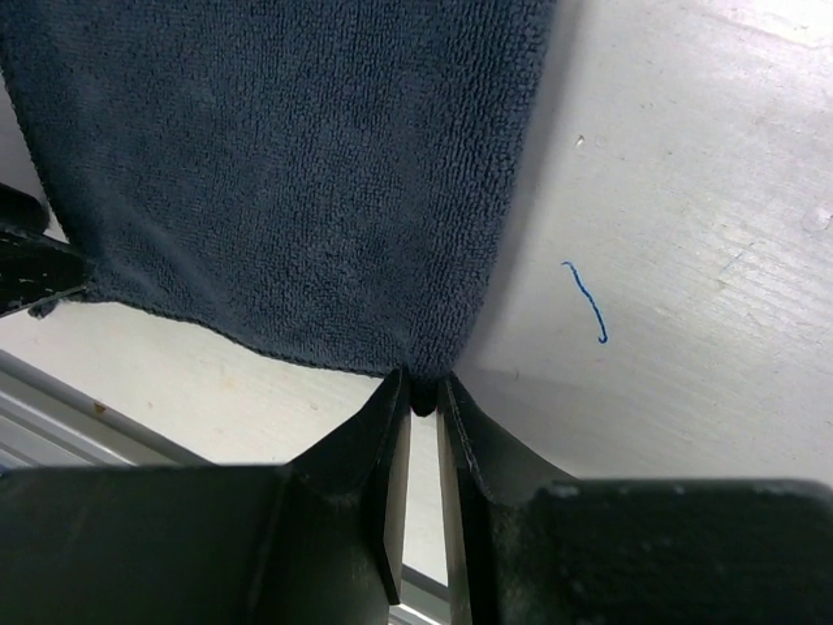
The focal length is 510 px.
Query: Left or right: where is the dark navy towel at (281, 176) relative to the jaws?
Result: left
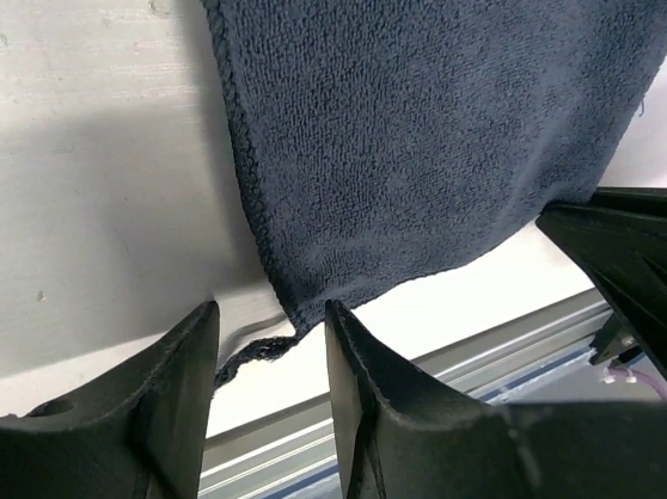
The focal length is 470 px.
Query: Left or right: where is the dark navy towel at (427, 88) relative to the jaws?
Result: right
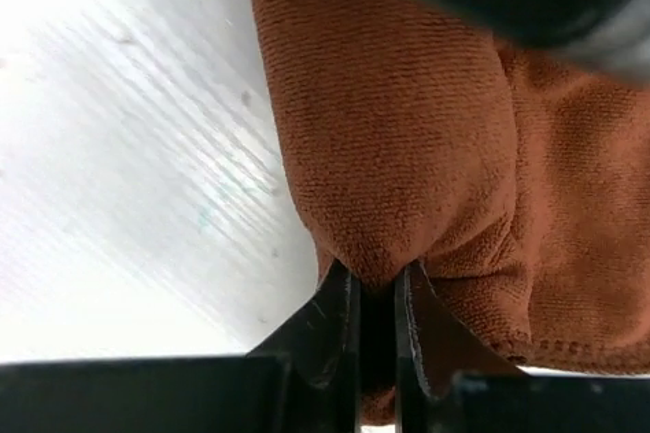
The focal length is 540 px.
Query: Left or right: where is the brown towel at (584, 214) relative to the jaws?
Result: right
